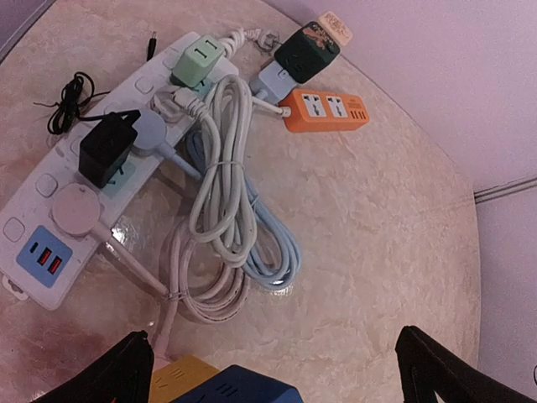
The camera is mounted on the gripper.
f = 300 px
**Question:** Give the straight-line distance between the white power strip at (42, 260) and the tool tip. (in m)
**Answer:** 0.176 meters

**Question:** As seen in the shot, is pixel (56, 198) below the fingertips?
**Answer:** no

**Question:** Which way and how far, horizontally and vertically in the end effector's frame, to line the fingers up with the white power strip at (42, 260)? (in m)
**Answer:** 0.161 meters to the left; 0.022 meters down

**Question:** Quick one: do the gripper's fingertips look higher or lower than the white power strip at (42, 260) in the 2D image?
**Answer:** lower

